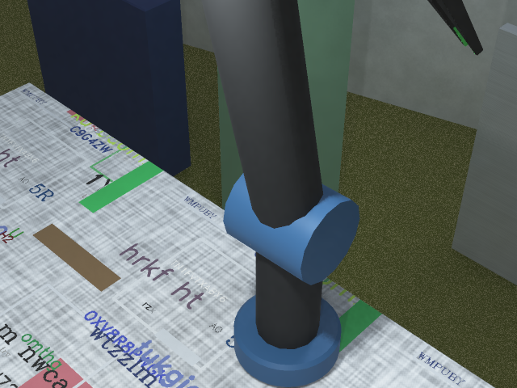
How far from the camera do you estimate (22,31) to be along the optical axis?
325.8 cm

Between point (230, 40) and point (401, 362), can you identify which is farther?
point (401, 362)

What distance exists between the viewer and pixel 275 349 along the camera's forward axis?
32.76 inches

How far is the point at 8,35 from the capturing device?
3.238 m

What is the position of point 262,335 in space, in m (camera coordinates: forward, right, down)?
(0.840, 0.004, 0.145)

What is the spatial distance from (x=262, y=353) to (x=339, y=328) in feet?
0.288

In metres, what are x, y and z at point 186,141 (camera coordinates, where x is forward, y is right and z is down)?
(2.529, -0.224, -0.164)

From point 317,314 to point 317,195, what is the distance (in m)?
0.169

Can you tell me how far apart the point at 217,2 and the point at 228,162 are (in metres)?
1.751

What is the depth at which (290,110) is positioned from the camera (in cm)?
61.4

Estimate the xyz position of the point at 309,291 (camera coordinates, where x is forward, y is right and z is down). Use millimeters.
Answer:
(784, 49, 93)

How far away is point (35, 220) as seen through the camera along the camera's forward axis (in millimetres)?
1032

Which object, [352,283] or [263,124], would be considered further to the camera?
[352,283]

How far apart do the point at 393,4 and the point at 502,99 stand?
2.644ft

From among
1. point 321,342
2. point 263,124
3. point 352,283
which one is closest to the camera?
point 263,124

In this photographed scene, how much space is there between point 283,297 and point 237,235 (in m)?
0.078

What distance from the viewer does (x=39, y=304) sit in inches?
36.40

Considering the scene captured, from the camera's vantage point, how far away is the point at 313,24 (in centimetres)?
191.5

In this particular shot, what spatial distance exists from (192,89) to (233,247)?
201.1 centimetres

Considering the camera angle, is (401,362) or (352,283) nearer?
(401,362)

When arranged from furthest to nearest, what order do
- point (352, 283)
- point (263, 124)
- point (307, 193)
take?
point (352, 283) → point (307, 193) → point (263, 124)

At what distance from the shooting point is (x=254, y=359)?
0.826m

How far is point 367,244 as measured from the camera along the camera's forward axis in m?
2.336
